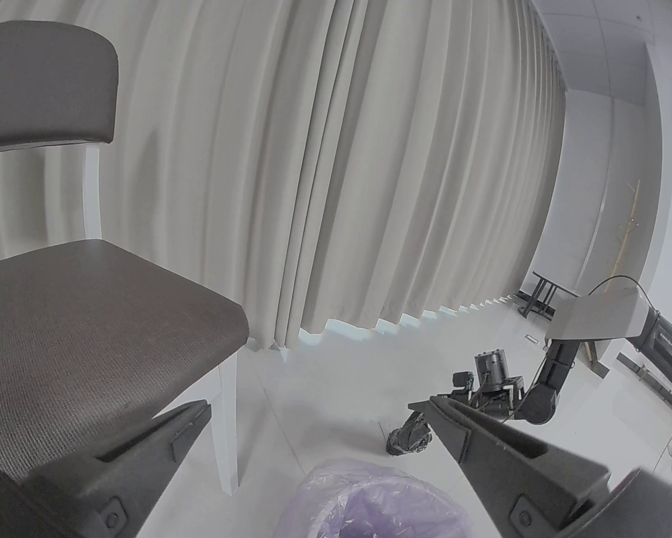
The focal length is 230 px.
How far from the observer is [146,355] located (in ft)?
0.373

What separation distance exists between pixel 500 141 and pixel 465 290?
0.979 meters

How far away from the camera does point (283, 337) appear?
0.761 metres

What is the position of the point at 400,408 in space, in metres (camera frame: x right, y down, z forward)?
(0.213, 0.437, 0.657)

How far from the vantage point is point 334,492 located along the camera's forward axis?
0.697 ft

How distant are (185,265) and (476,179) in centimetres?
139.5

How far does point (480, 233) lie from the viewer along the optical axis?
4.490 ft

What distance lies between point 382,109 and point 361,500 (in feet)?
3.232

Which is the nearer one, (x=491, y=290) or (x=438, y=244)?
(x=438, y=244)

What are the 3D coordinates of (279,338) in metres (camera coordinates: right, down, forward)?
(-0.192, 0.238, 0.763)

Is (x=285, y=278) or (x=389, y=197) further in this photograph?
(x=389, y=197)

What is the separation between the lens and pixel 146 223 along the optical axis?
1.545 feet

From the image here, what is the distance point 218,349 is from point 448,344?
1.215 meters

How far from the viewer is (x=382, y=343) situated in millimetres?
1004

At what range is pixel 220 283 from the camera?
62.7 centimetres

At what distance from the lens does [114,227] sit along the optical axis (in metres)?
0.459

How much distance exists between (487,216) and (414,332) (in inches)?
34.50

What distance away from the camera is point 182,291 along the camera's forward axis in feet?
0.642

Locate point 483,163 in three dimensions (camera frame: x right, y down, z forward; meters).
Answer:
(0.806, -0.575, 1.113)

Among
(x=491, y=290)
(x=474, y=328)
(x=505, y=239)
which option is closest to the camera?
(x=474, y=328)

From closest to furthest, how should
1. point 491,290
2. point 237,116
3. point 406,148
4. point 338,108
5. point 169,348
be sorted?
point 169,348 < point 237,116 < point 338,108 < point 406,148 < point 491,290

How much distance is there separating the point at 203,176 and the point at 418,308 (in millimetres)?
1156

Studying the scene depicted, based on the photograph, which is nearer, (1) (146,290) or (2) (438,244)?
(1) (146,290)
